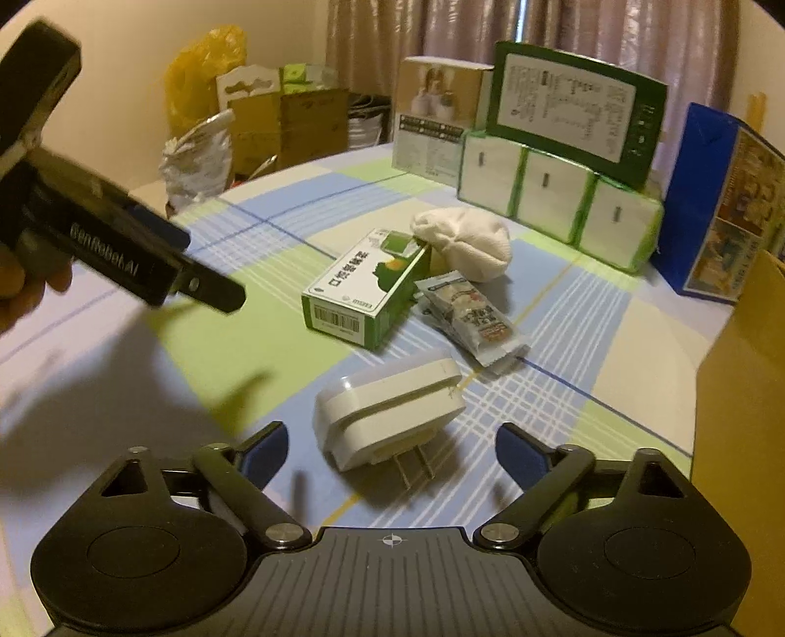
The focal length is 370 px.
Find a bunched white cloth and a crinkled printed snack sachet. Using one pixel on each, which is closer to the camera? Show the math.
Bunched white cloth: pixel (463, 242), depth ~ 26.9 cm
Crinkled printed snack sachet: pixel (468, 316), depth ~ 24.2 cm
Compare the depths: 24.2 < 26.9
Closer: crinkled printed snack sachet
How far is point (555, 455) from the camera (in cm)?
9.2
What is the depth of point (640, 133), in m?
0.27
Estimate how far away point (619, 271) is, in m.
0.35
